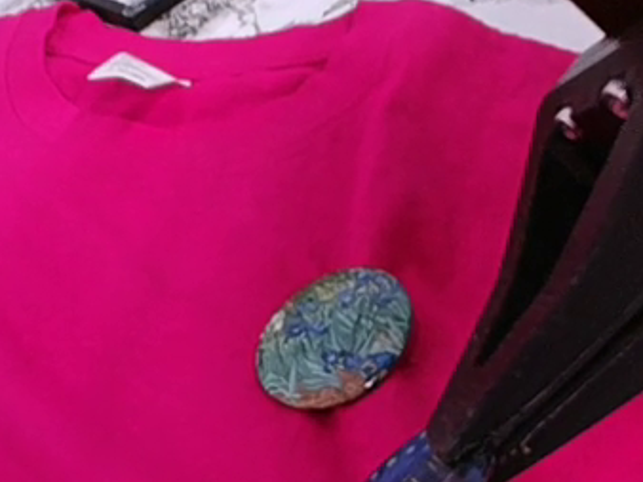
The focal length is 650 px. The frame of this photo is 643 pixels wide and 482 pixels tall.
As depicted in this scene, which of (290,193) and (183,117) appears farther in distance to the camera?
(183,117)

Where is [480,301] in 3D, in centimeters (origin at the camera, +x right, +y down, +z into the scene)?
(4.4, 1.7, 17.6)

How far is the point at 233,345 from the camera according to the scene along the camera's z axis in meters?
0.18

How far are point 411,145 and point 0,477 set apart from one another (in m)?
0.16

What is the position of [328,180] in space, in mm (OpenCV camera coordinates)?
(2, -20, 209)

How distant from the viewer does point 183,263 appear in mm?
194

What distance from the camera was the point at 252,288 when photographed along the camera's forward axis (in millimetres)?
186

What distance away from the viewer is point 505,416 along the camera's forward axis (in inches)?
3.49

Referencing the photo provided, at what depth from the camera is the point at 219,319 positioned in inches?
7.14

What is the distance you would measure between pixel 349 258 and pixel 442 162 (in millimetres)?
47

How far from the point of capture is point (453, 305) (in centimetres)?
17.6

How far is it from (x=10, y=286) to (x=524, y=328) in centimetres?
16.8

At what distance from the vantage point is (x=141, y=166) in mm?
219

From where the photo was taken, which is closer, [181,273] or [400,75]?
[181,273]

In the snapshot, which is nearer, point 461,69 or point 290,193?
point 290,193

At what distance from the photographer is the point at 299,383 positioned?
0.16 metres

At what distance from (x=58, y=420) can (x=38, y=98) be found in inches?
5.59

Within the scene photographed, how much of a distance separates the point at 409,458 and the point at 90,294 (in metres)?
0.12

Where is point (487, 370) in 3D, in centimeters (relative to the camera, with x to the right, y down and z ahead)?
(2.5, 1.9, 9.3)

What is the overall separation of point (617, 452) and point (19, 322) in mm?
177

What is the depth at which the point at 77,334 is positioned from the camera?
182 millimetres

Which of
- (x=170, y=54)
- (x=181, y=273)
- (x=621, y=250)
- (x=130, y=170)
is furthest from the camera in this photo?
(x=170, y=54)

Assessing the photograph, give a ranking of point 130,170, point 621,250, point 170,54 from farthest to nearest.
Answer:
1. point 170,54
2. point 130,170
3. point 621,250
